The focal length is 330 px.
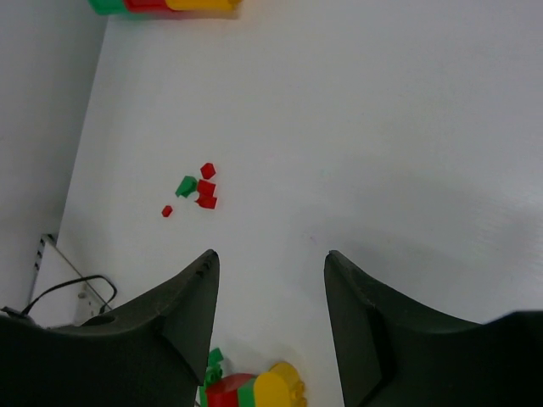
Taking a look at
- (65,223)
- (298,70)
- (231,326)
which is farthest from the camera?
(65,223)

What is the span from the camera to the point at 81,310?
0.60 metres

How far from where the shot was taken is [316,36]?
35.8cm

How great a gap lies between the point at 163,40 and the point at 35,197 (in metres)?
0.47

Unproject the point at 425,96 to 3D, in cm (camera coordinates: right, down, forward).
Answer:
(13.0, -9.5, 28.8)

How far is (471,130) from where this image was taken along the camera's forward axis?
265 mm

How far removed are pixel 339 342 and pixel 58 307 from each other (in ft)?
2.40

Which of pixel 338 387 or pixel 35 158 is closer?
pixel 338 387

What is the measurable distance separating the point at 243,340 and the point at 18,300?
691 millimetres

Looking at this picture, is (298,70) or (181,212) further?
(181,212)

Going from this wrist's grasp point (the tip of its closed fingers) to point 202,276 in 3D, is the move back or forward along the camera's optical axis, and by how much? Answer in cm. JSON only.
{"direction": "back", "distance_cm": 3.9}

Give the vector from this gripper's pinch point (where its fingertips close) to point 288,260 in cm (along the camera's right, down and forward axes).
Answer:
(1.6, 3.6, 21.0)

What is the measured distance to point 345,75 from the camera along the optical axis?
0.33m

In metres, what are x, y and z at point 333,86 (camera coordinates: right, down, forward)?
(0.060, -0.123, 0.341)

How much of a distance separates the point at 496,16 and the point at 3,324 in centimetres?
34.3

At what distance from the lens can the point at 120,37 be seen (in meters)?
0.61

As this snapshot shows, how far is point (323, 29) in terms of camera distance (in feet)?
1.16

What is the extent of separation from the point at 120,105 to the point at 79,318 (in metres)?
0.40

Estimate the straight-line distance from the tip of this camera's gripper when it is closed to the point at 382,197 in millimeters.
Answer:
187

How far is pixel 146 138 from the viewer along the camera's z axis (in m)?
0.53

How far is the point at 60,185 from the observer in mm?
753

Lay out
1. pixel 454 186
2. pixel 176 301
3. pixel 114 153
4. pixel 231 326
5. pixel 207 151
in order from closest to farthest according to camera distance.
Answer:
pixel 176 301
pixel 454 186
pixel 231 326
pixel 207 151
pixel 114 153

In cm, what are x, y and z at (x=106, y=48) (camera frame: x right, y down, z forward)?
(-32.8, -30.4, 63.9)

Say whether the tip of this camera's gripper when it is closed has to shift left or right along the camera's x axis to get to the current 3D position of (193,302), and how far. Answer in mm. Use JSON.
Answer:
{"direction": "left", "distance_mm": 22}

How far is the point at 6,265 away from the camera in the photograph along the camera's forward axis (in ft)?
2.39
